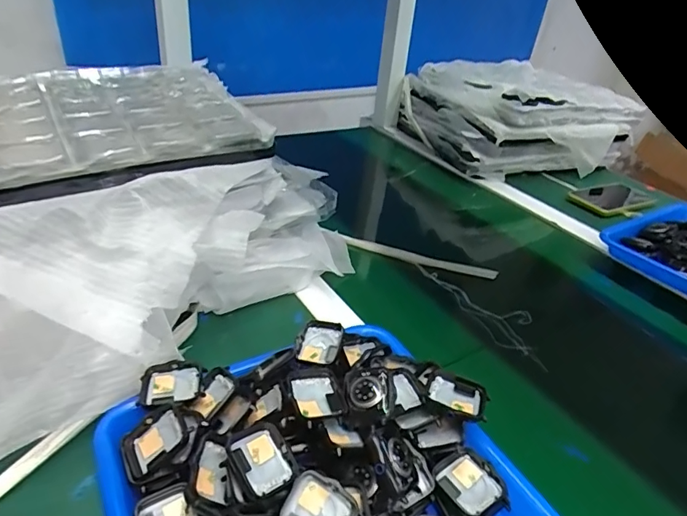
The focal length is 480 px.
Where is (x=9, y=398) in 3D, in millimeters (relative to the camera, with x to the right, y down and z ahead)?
(-249, 105, 359)

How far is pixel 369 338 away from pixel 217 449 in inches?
6.30

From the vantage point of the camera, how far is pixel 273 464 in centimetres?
31.4

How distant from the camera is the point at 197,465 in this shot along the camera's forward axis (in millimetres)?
301

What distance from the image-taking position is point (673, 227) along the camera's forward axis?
65.3 centimetres

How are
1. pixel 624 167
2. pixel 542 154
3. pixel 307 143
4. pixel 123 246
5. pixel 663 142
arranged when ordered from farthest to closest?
pixel 624 167 → pixel 663 142 → pixel 307 143 → pixel 542 154 → pixel 123 246

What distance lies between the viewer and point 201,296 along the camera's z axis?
1.537ft

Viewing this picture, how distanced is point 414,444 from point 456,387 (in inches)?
2.20

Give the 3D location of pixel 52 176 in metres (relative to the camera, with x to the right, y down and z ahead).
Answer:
(-0.225, -0.063, 0.371)

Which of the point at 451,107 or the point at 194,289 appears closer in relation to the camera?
the point at 194,289

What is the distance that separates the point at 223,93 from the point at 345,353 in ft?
1.134

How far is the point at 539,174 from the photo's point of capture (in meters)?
0.859

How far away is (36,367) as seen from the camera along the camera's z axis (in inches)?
14.09

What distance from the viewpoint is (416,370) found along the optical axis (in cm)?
38.8

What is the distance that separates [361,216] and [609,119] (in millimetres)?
528

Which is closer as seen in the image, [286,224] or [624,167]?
[286,224]

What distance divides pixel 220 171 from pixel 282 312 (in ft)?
0.518

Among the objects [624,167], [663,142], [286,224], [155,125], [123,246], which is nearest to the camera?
[123,246]

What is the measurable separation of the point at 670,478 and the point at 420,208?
0.673 meters

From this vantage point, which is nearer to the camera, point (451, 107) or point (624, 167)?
point (451, 107)

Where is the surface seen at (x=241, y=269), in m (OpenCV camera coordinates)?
(-0.099, 0.011, 0.469)

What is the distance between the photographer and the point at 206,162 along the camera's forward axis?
0.409 meters

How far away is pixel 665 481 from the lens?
0.894m
